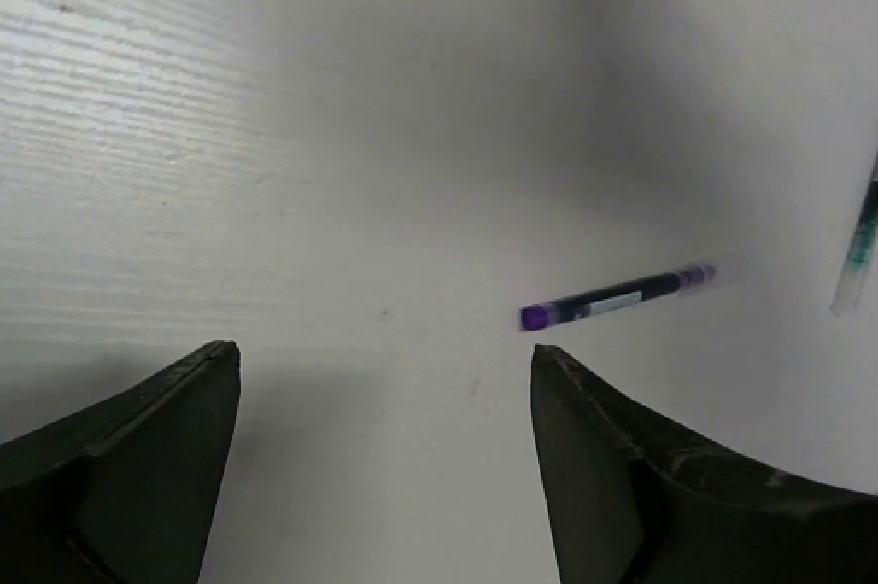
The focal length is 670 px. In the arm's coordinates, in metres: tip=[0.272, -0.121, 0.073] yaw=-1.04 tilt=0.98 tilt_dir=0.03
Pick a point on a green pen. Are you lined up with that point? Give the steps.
Green pen: pixel (846, 301)
Going straight down, the gripper lands at: (268, 327)
Gap right in the image: about 0.363 m
Gap up in the image: about -0.012 m (as if seen from straight overhead; perspective puts the point's pixel above the landing spot)
Image right, in the arm's axes = (cos(yaw), sin(yaw)) = (cos(-1.04), sin(-1.04)) = (0.506, -0.862)
Image up, in the arm's axes = (-sin(yaw), cos(yaw)) = (0.862, 0.506)
Move = gap right * image right + gap up * image up = 0.363 * (0.506, -0.862) + (-0.012) * (0.862, 0.506) = (0.173, -0.319) m
Goal = tip + move = (0.272, -0.121) + (0.173, -0.319) = (0.445, -0.440) m
Distance to move = sqrt(0.173^2 + (-0.319)^2) = 0.363 m
Lined up (within 0.02 m)? 0.363 >= 0.02, so no
